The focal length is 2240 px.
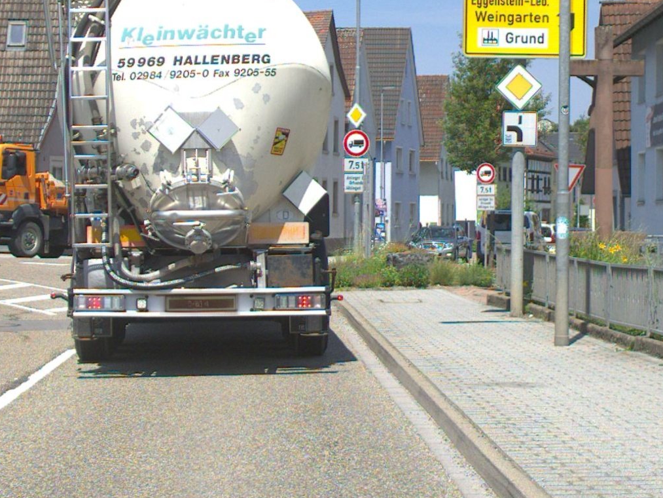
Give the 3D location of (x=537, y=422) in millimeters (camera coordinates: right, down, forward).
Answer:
(1341, 1120, 14582)

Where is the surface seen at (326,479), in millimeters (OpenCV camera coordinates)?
(-30, 1298, 12722)

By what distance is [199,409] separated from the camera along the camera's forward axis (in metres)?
17.2

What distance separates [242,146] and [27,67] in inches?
2110

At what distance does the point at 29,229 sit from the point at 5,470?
151ft

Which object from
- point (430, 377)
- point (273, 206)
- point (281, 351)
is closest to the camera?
point (430, 377)

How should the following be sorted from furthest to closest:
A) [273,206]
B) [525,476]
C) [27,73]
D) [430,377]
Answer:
1. [27,73]
2. [273,206]
3. [430,377]
4. [525,476]

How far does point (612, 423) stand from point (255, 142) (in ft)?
20.0

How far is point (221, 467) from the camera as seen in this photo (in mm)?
13276

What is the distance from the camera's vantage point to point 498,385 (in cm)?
1753

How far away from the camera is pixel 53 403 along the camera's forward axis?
1772cm

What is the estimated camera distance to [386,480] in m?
12.6

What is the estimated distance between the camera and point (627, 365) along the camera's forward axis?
1948cm

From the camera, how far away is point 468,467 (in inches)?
518

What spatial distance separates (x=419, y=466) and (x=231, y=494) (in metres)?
1.56

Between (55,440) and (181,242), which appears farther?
(181,242)

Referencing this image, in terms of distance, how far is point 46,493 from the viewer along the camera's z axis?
1216 centimetres

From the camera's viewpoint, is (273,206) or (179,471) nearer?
(179,471)

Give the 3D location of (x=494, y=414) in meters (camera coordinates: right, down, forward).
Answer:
(1.11, 1.11, 15.24)

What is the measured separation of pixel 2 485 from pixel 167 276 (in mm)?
7524

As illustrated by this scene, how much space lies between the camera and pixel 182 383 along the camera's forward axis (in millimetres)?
19821

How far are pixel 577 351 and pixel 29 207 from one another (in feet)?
124

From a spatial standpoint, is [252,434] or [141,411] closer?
[252,434]
